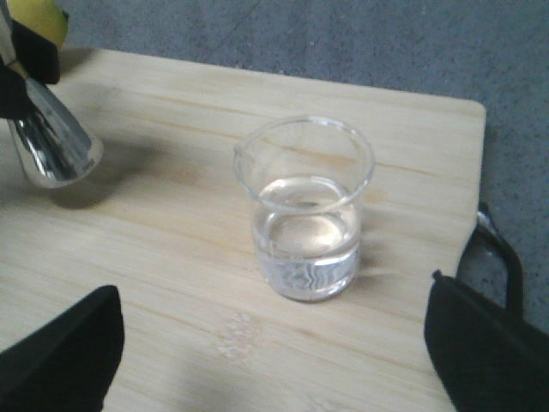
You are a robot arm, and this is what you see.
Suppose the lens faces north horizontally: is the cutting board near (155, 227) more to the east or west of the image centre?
west
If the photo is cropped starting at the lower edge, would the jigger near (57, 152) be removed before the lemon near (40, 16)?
yes
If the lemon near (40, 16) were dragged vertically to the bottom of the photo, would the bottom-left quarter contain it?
yes
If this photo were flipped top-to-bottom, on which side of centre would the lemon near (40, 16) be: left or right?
left
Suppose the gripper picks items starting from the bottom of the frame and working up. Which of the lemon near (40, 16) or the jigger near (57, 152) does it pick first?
the jigger
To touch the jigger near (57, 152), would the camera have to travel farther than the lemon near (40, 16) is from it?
no
